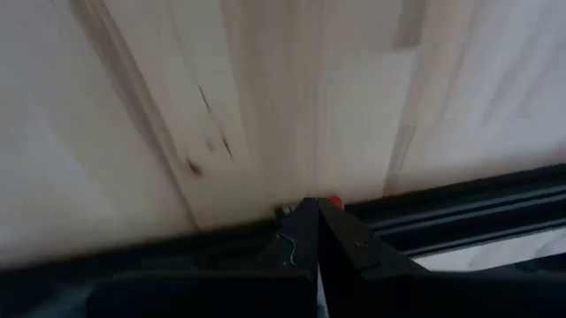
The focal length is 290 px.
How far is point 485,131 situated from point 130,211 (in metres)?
0.244

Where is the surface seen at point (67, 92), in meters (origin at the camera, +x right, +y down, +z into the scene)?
(-0.099, -0.031, 0.129)

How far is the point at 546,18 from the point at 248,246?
0.214 metres

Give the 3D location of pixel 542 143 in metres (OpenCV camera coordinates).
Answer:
(0.194, -0.013, 0.214)

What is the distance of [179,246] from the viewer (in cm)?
20.5

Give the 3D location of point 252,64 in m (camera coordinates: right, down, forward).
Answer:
(-0.016, -0.046, 0.136)

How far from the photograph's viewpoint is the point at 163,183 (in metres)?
0.175

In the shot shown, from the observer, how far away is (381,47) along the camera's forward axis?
0.142 metres

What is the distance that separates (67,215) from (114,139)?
0.072 metres

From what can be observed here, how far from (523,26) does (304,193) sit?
0.154m

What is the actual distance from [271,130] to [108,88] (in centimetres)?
8.2

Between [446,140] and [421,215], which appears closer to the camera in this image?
[446,140]

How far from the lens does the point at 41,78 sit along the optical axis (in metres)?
0.124

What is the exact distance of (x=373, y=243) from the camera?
6.9 centimetres

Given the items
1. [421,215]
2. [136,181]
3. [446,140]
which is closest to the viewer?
[136,181]

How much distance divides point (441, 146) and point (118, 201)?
0.708ft

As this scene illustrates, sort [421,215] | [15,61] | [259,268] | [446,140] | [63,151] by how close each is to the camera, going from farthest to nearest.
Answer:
[421,215]
[446,140]
[63,151]
[15,61]
[259,268]

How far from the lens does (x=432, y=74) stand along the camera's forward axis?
15.8cm

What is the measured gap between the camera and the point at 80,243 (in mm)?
197

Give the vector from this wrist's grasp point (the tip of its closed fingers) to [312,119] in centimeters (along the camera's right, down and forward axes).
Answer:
(0.5, -4.2, 5.5)

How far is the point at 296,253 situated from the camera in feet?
0.211

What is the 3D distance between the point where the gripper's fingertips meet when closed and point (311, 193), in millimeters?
97

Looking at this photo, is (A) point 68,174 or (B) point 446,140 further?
(B) point 446,140

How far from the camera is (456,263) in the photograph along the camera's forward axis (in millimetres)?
319

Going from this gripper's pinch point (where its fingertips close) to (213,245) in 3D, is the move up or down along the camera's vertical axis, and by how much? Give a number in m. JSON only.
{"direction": "down", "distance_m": 0.041}

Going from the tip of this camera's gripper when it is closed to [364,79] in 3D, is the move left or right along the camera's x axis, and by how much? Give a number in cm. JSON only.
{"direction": "right", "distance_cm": 3.2}

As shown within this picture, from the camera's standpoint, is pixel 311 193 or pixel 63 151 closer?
pixel 63 151
